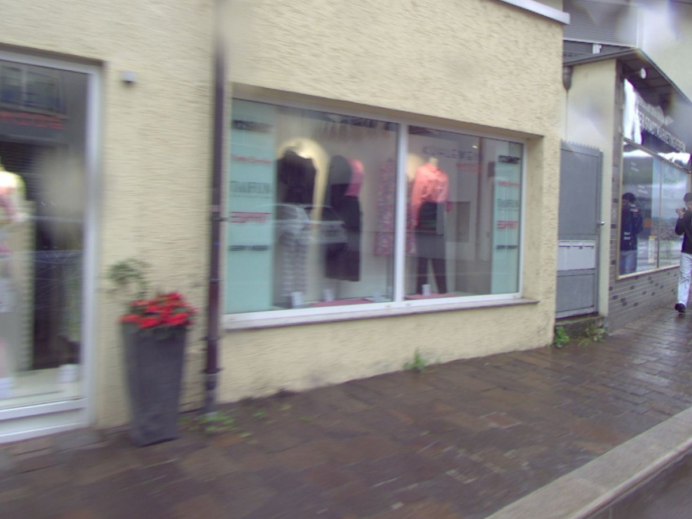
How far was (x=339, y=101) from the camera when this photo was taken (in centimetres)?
491

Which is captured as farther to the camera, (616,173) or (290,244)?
(616,173)

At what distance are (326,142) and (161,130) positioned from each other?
82.1 inches

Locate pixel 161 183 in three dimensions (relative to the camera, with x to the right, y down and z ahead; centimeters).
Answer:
(-130, -52, 403)

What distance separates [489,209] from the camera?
6811 millimetres

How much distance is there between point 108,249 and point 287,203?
1.83 meters

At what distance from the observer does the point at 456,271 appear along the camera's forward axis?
720 cm

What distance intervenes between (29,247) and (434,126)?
368 cm

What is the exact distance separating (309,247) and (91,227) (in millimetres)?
2342

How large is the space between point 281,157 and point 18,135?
2.62m

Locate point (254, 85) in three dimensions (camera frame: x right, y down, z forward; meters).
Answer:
(-0.71, -1.30, 4.40)

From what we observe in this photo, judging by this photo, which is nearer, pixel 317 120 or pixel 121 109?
pixel 121 109

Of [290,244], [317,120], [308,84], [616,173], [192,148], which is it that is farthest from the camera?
[616,173]

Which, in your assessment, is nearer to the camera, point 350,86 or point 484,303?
point 350,86

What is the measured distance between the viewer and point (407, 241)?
239 inches

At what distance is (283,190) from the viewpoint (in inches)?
217

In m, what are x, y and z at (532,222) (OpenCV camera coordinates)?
(2.12, -0.40, 6.45)

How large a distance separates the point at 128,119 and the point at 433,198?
344 centimetres

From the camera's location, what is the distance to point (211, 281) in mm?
4092

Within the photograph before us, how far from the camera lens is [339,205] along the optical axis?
5540 mm

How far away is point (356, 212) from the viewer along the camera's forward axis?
18.6ft

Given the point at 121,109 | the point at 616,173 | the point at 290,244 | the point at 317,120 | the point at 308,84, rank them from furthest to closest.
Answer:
the point at 616,173
the point at 317,120
the point at 290,244
the point at 308,84
the point at 121,109

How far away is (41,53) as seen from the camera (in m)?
3.65
